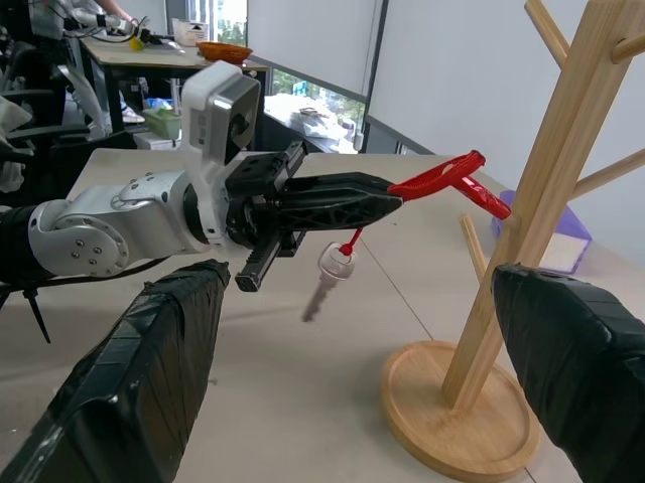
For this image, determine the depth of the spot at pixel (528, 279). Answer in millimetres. approx. 86 millimetres
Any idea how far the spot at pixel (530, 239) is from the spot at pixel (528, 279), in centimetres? approx. 16.5 centimetres
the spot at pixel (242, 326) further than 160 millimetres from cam yes
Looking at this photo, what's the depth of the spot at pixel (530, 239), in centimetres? approx. 23.1 centimetres
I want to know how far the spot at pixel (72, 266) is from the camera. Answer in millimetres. approx. 273 millimetres
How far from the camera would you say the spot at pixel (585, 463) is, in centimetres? approx. 6.9 centimetres
